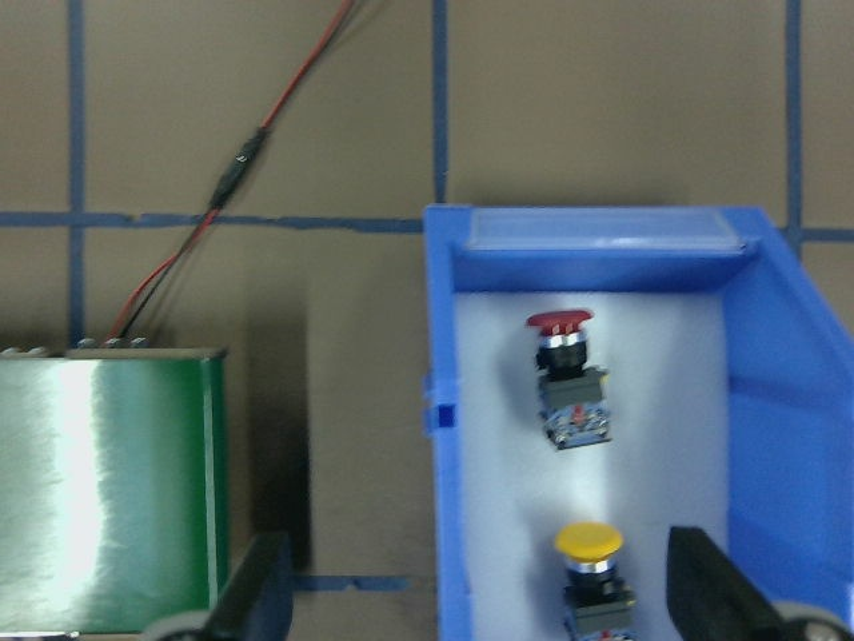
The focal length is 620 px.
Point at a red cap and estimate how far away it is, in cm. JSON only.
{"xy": [553, 323], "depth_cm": 35.4}
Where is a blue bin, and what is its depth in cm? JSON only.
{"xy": [783, 359], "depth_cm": 32.7}
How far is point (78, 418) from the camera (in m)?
0.34
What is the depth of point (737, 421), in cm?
37.4
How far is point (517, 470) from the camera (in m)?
0.38
